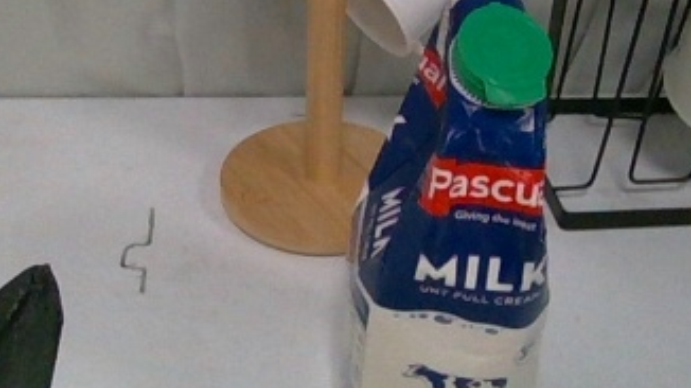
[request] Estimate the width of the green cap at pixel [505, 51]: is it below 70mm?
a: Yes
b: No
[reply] a
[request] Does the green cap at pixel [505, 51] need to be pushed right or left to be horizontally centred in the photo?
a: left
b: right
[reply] a
